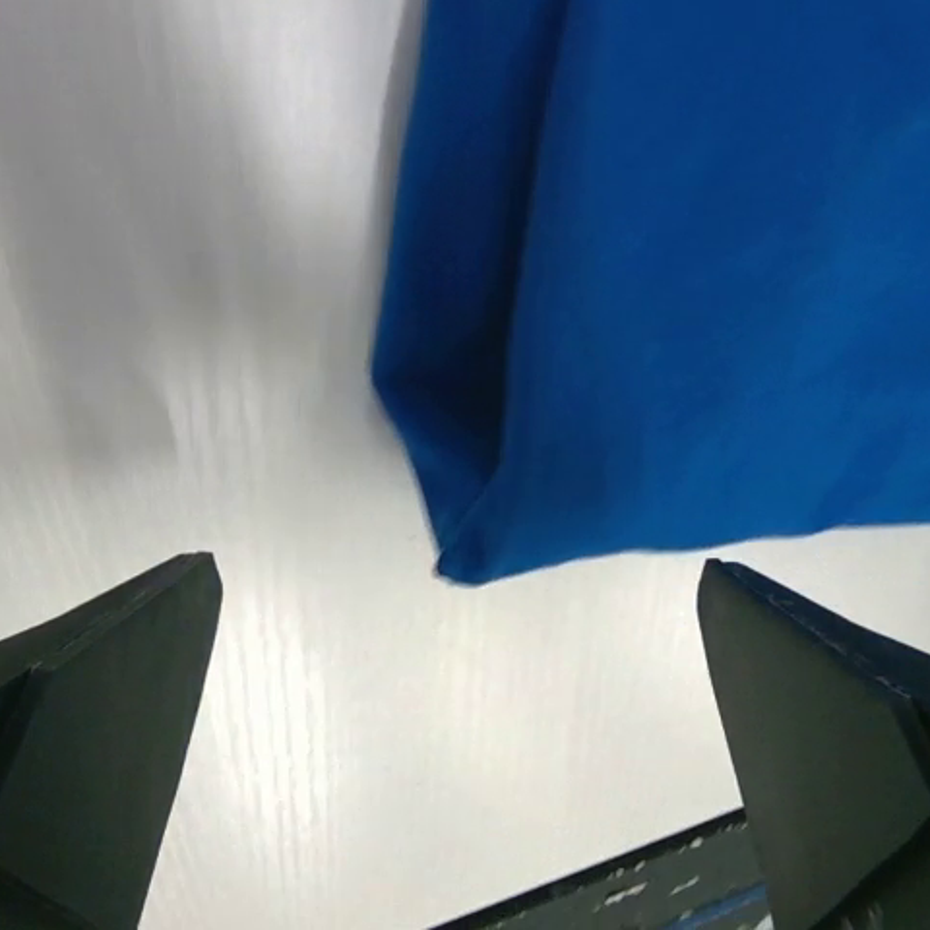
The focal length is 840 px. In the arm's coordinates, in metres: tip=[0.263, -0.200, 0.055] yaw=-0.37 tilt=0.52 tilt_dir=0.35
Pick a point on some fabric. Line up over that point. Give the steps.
Fabric: at (810, 241)
Spot straight below the gripper: (370, 446)
Offset right in the picture ≈ 0.101 m
Offset up in the picture ≈ 0.040 m
Picture right, in the arm's axes = (cos(yaw), sin(yaw)) = (cos(-0.37), sin(-0.37)) = (0.932, -0.362)
Picture up, in the arm's axes = (-sin(yaw), cos(yaw)) = (0.362, 0.932)
Move = offset right × picture right + offset up × picture up = 0.101 × (0.932, -0.362) + 0.040 × (0.362, 0.932) = (0.109, 0.001) m
Goal = tip + move = (0.263, -0.200) + (0.109, 0.001) = (0.372, -0.199) m
Distance to move = √(0.109² + 0.001²) = 0.109 m
Lined up before moving (within 0.02 m)? 0.109 ≥ 0.02, so no
